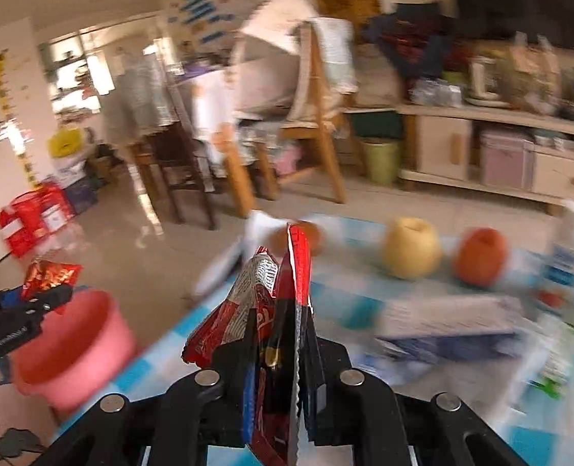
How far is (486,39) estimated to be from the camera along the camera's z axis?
1.03 metres

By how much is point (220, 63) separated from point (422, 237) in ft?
4.88

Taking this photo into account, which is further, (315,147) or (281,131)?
(315,147)

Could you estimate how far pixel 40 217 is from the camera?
7.574 feet

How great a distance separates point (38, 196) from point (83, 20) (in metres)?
2.57

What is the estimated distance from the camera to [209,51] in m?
2.19

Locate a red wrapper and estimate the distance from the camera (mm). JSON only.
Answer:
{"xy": [279, 344], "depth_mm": 101}

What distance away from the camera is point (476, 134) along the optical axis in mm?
1173

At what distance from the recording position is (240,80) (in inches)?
51.99

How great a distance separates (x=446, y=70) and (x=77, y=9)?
4122mm

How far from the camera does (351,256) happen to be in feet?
1.52

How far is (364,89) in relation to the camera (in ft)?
4.88

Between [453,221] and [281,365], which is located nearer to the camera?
[281,365]

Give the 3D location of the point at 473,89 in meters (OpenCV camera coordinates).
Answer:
(0.813, -0.625, 1.082)

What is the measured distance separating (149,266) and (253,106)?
0.98m

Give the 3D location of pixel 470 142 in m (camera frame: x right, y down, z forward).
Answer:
(0.814, -0.403, 1.172)

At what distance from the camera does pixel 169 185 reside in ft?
5.58

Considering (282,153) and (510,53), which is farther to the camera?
(282,153)
